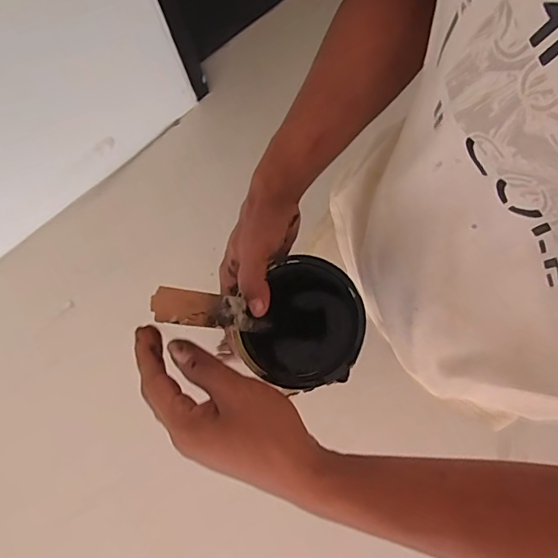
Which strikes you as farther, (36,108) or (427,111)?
(36,108)

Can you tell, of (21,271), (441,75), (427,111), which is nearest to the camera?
(441,75)

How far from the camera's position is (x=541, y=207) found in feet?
0.90

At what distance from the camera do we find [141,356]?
332 mm

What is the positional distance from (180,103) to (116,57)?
256 mm

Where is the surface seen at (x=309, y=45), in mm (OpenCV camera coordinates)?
(102, -793, 1641)

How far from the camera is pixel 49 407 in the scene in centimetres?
146.1

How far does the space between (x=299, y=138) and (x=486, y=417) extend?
15.55 inches

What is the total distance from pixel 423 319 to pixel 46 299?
4.355 feet

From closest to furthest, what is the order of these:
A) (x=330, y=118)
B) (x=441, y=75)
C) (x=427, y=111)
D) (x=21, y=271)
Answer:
(x=441, y=75) → (x=427, y=111) → (x=330, y=118) → (x=21, y=271)

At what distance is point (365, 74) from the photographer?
41.2cm

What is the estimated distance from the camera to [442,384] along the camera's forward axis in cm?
45.5

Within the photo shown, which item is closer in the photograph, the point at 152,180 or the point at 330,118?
the point at 330,118

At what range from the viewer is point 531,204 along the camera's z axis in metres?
0.28

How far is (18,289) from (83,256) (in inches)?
8.03

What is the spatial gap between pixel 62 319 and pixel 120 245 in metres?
0.28

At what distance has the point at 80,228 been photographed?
4.878ft

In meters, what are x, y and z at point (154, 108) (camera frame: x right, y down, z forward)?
(-0.361, -0.496, 1.402)

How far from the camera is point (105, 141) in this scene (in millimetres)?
1363

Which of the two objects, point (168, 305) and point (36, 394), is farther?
point (36, 394)

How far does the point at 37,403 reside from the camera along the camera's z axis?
144.5 centimetres

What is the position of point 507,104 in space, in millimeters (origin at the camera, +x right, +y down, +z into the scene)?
(113, -87, 240)

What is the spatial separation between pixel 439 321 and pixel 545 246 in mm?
133
